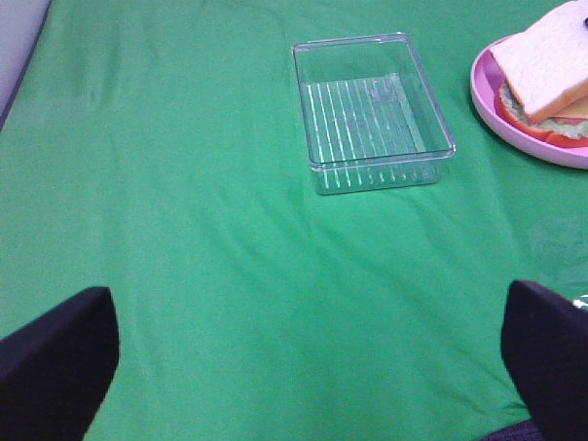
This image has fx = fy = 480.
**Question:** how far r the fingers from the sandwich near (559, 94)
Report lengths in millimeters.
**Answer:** 434 millimetres.

